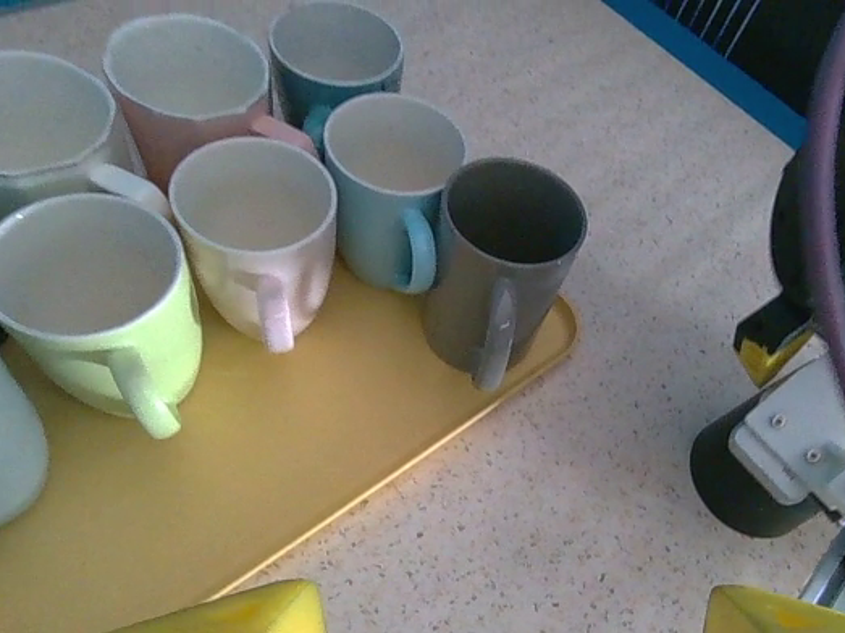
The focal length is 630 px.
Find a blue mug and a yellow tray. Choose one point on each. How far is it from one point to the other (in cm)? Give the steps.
Blue mug: at (395, 149), depth ≈ 38.6 cm
Yellow tray: at (142, 528), depth ≈ 32.5 cm
Difference in the image plane ≈ 25.1 cm
Depth difference = 38.6 - 32.5 = 6.1 cm
Distance = sqrt(difference in the image plane^2 + depth difference^2) = sqrt(25.1^2 + 6.1^2) = 25.8 cm
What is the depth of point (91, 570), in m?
0.310
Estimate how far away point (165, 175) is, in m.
0.351
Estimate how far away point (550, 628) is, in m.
0.350
